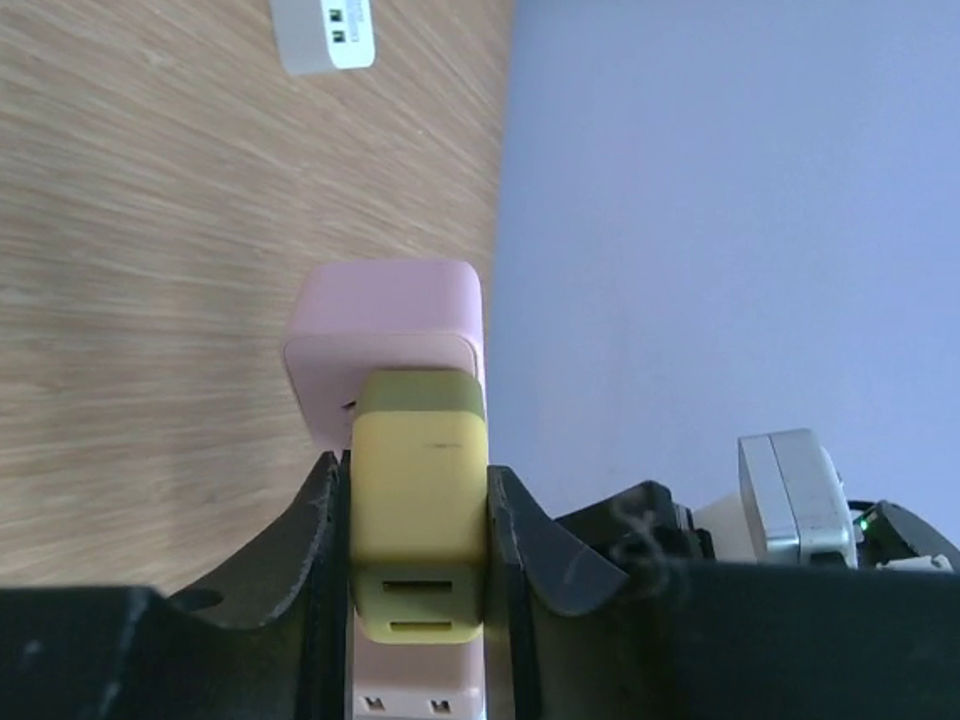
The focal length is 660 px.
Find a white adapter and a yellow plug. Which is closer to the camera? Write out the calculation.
White adapter: at (324, 31), depth ≈ 32.1 cm
Yellow plug: at (418, 526), depth ≈ 11.8 cm
Compare the depths: 11.8 < 32.1
Closer: yellow plug
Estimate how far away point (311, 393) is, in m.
0.149
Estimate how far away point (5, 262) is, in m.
0.220
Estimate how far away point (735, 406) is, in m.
0.625
